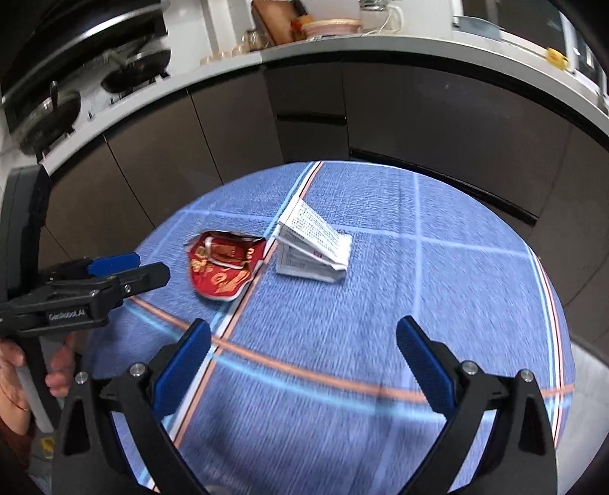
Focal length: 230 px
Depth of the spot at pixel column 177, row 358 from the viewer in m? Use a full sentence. In camera coordinates, the spot at pixel column 177, row 358 has a depth of 0.076 m.
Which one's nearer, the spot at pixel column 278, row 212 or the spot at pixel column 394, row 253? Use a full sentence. Of the two, the spot at pixel column 278, row 212 and the spot at pixel column 394, row 253, the one nearest the camera is the spot at pixel column 394, row 253.
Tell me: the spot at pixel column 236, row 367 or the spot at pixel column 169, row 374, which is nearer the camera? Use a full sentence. Comparing the spot at pixel column 236, row 367 and the spot at pixel column 169, row 374, the smaller distance from the camera belongs to the spot at pixel column 169, row 374.
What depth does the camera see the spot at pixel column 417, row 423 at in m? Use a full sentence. The spot at pixel column 417, row 423 is at a depth of 0.114 m.
